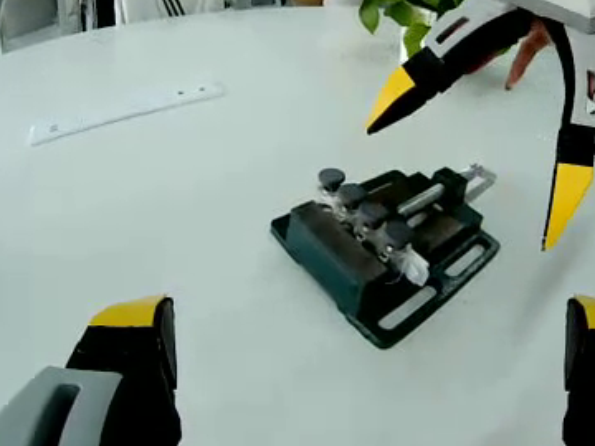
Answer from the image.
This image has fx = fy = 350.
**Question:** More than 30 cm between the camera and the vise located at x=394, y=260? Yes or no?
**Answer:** no

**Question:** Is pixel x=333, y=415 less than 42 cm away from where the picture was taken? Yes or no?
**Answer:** yes

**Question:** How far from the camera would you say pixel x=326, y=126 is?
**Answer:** 41.5 cm

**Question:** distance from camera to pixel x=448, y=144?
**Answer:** 39.8 cm

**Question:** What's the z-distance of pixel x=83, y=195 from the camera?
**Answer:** 29.2 cm

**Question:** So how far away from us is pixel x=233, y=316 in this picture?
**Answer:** 22.1 cm

